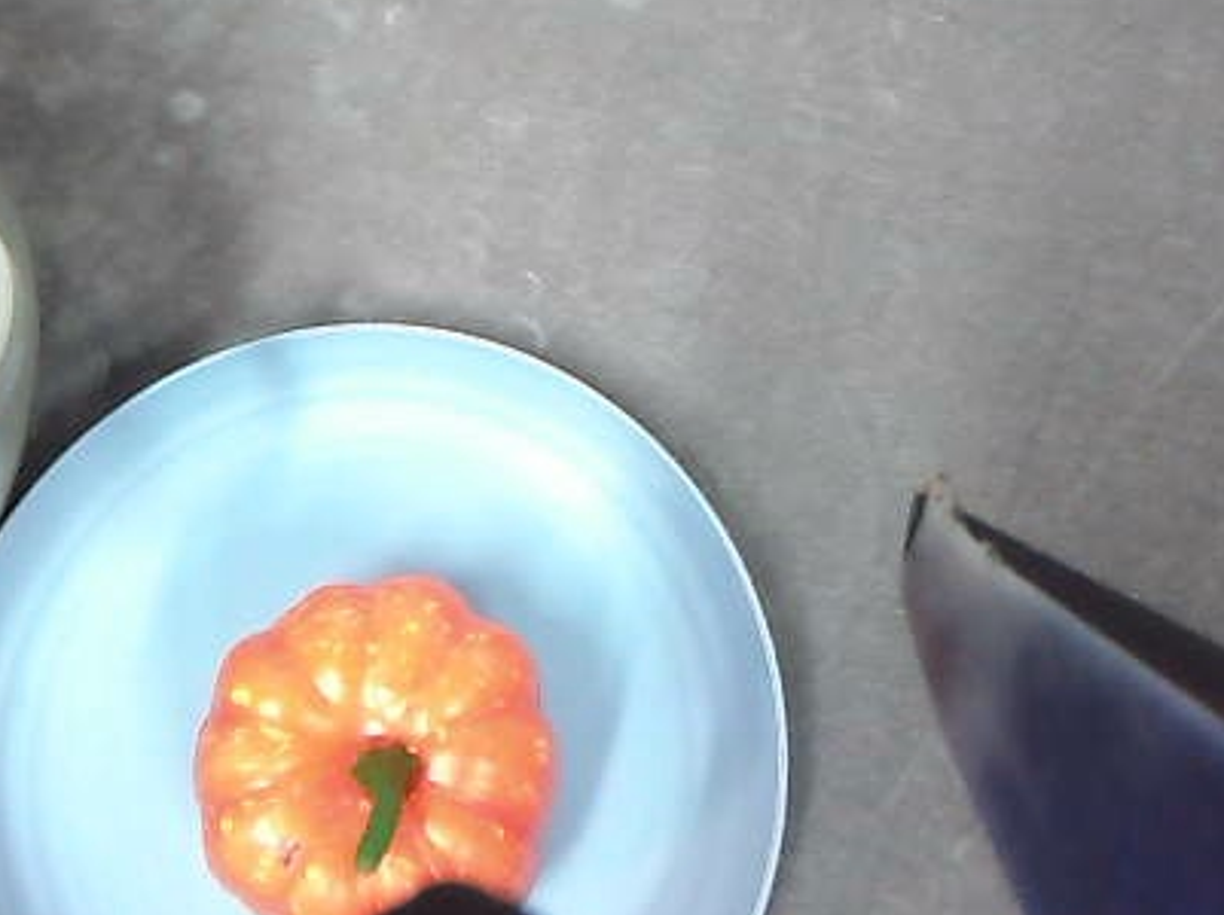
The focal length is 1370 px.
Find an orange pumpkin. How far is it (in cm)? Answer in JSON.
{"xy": [376, 754], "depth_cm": 28.1}
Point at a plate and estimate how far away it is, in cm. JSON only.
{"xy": [349, 452], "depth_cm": 36.9}
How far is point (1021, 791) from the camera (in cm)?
11.1
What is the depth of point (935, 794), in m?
0.327
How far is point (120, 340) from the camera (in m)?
0.392
